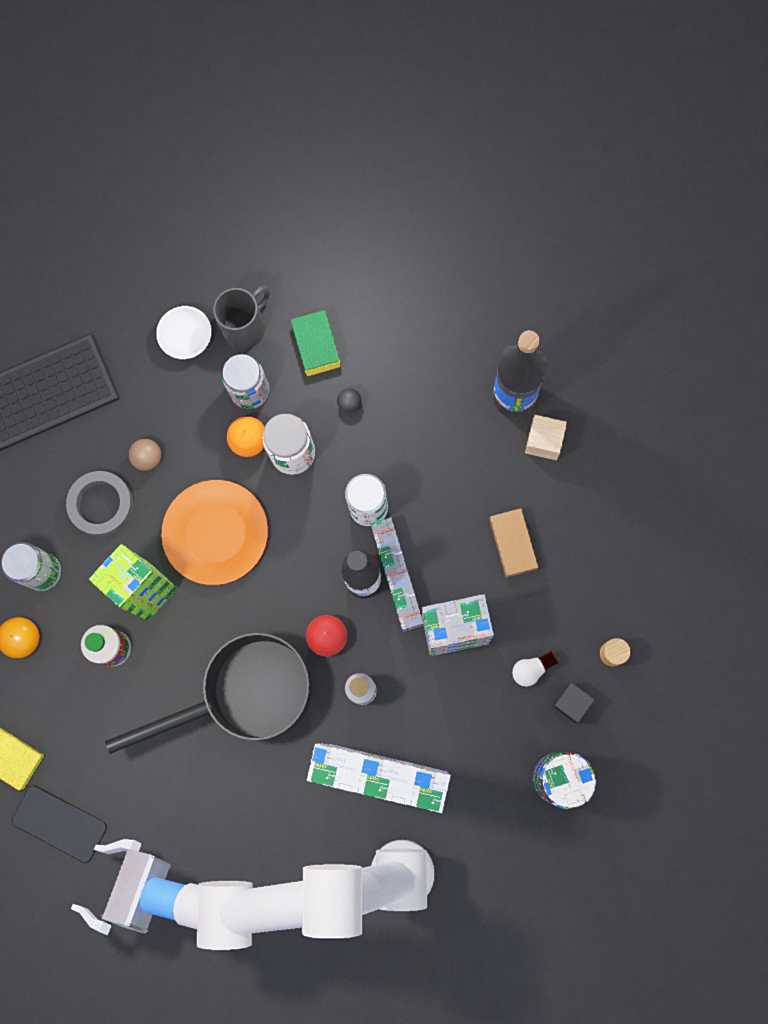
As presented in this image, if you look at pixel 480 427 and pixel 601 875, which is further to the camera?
pixel 480 427

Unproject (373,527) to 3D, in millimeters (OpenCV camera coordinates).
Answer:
(-18, 26, 2033)

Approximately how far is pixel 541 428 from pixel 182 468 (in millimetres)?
624

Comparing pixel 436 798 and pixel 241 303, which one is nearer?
pixel 436 798

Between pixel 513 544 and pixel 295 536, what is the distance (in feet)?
1.223

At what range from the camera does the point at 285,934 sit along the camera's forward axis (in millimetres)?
1957

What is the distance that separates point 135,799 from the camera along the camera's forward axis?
6.579ft

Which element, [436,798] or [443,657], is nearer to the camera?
[436,798]

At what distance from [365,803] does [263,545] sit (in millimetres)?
463

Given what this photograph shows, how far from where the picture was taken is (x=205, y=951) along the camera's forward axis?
1.956 metres

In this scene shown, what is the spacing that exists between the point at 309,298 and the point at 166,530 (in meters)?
0.486

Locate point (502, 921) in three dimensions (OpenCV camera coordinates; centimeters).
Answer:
(19.1, 66.0, 195.1)

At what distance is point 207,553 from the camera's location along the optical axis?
6.813 ft

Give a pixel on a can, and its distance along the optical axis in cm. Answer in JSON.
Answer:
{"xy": [366, 499], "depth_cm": 196.6}

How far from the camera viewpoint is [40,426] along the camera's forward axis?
2119 millimetres

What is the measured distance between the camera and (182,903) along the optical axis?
1748 mm

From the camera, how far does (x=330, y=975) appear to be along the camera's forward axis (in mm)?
1943

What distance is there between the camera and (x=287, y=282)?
217.1cm

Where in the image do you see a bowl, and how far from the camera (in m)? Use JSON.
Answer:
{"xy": [184, 332], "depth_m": 2.154}
